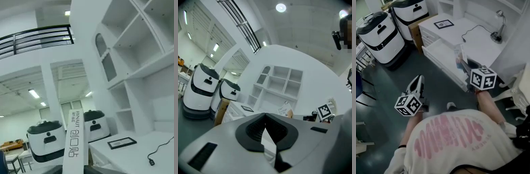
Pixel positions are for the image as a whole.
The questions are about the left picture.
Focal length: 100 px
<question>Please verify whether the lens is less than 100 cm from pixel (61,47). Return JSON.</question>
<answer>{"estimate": false}</answer>
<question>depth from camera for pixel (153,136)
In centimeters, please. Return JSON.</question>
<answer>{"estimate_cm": 67.3}</answer>
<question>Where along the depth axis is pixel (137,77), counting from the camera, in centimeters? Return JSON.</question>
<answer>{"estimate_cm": 85.1}</answer>
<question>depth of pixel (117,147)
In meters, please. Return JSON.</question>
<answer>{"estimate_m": 0.634}</answer>
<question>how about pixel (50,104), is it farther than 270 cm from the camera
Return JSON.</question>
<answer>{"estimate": false}</answer>
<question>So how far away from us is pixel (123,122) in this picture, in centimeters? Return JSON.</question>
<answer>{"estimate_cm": 101.1}</answer>
